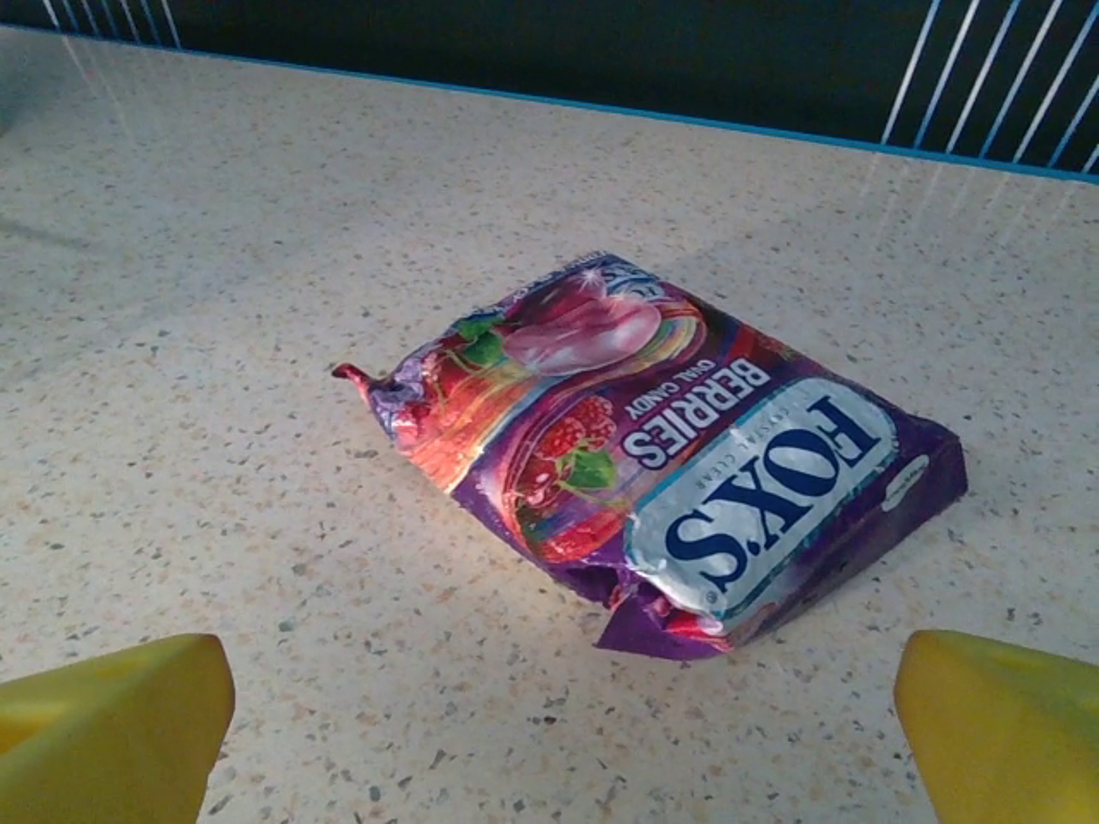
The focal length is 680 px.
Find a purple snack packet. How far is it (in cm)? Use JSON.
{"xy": [699, 479], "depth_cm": 16.5}
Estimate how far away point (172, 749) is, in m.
0.08
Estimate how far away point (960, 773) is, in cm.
8.0
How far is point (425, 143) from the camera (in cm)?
37.2
